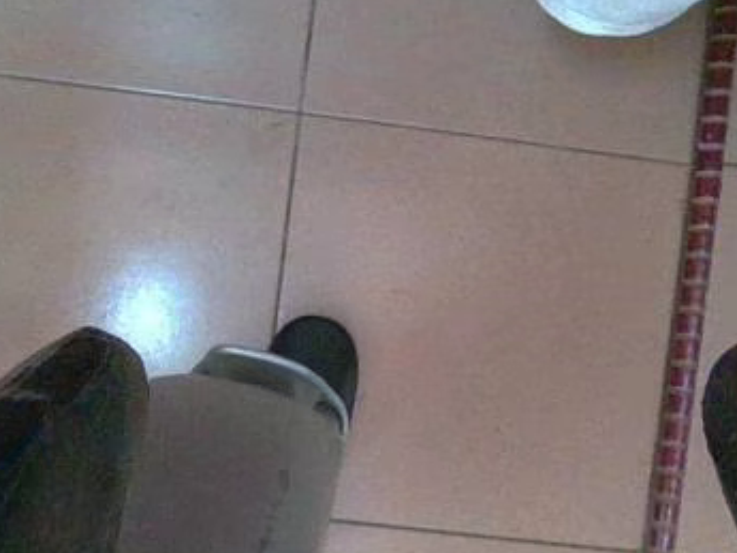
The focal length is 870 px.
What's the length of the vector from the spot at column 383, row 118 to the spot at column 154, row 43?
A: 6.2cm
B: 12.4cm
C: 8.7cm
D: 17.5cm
D: 17.5cm
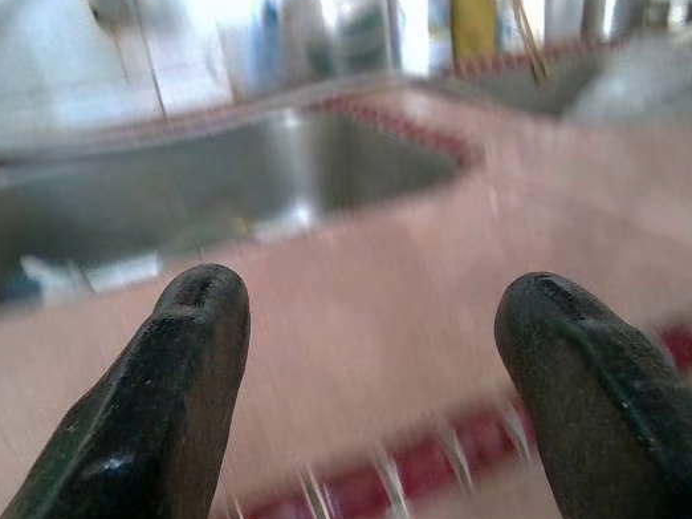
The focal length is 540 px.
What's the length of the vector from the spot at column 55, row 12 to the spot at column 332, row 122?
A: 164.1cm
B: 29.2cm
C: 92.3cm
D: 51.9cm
B: 29.2cm
